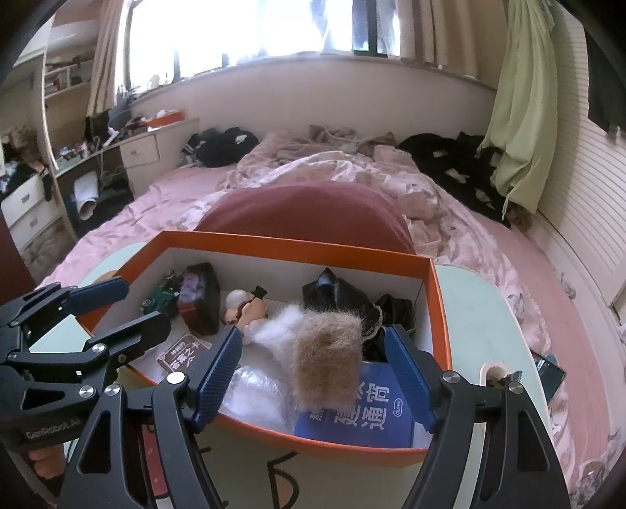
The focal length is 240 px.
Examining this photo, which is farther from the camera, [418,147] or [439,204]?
[418,147]

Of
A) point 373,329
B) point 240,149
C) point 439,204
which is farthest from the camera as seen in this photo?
point 240,149

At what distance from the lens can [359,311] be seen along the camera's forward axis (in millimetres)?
154

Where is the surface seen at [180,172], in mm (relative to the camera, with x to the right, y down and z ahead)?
(-715, -514, 1102)

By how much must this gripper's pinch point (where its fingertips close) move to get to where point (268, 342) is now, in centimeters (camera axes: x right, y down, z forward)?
(-2.7, 0.9, 1.0)

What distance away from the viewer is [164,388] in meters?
0.062

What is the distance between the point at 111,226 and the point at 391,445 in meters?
1.112

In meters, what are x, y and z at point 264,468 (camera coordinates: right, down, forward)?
(-0.029, 0.121, 0.106)

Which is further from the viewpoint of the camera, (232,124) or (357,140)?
(232,124)

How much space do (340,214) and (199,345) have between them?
215 millimetres

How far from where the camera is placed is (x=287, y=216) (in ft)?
0.970

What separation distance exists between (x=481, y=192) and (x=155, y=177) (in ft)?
5.685

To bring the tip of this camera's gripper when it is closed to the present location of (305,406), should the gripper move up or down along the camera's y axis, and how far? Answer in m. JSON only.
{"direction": "down", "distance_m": 0.033}

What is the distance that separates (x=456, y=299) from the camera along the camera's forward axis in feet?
0.702

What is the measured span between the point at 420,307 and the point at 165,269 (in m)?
0.233

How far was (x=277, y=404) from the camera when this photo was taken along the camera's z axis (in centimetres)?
11.7

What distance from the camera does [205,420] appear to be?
0.199ft

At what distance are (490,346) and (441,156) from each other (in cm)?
112.6

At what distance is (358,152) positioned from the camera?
1045 millimetres

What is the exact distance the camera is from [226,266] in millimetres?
204

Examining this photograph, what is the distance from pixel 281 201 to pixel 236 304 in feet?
0.560

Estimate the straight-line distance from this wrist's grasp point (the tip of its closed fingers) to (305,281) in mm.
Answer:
66

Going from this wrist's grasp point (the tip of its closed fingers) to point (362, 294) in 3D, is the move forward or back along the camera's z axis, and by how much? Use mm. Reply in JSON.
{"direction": "forward", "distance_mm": 32}

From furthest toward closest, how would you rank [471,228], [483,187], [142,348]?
[483,187], [471,228], [142,348]

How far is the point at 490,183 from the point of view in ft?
2.669

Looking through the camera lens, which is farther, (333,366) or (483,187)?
(483,187)

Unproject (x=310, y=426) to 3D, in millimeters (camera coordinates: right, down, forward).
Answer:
(-1, 81, 104)
